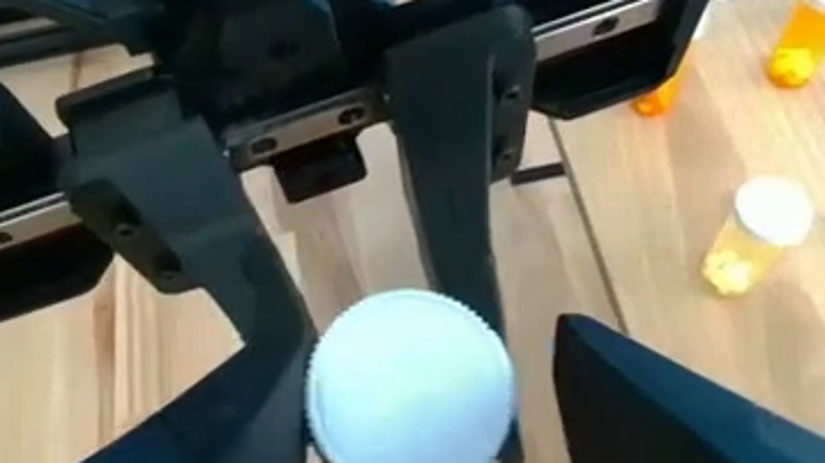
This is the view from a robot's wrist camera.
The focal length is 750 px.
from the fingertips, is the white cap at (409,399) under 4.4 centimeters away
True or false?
True.

